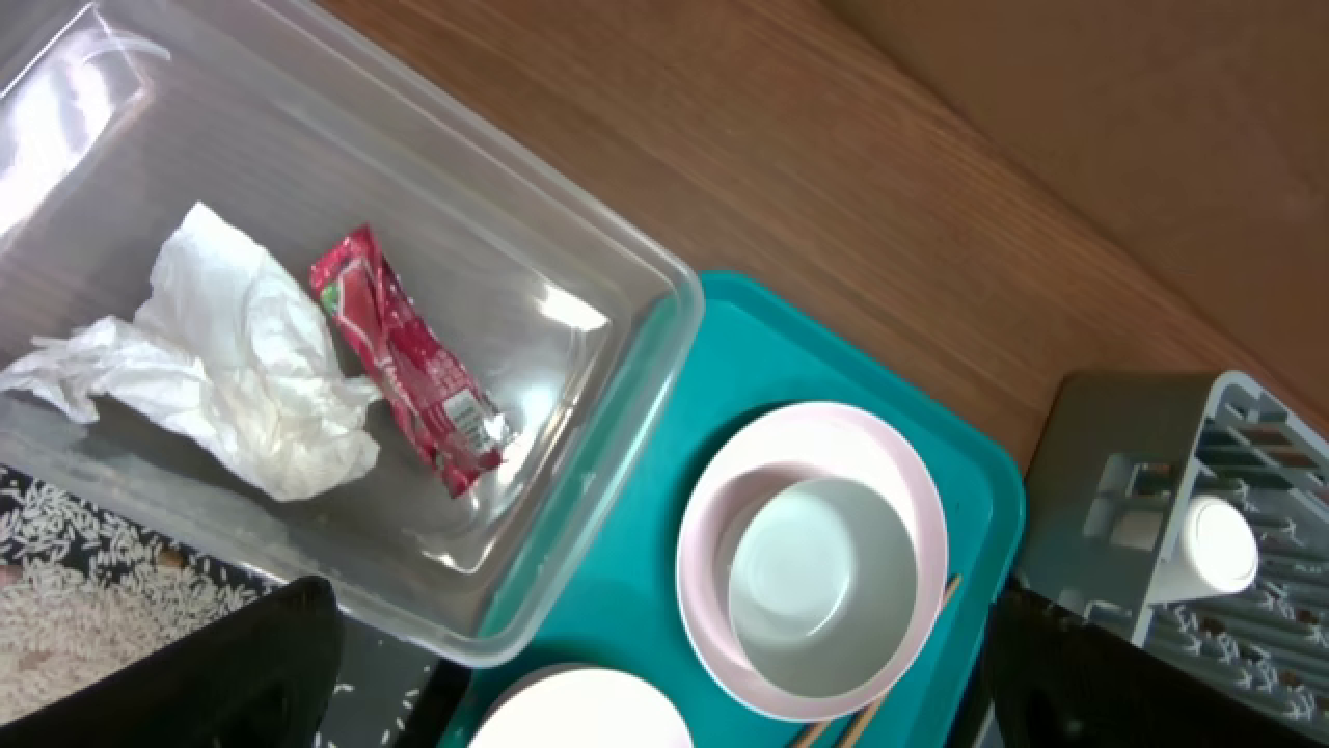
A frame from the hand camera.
> camera-relative depth of the pink bowl at (815, 439) versus the white napkin at (219, 364): farther or closer?
farther
> Which way, left or right, should the red wrapper be dragged across the image to reach the pink bowl at (815, 439)?
right
> Horizontally in the image, is the white napkin at (219, 364) on the left or the right of the pink bowl at (815, 439)?
left
> Is the red wrapper too wide for the fingers, given they open to 0.6 inches? Write 1 for yes and 0 for no.
1
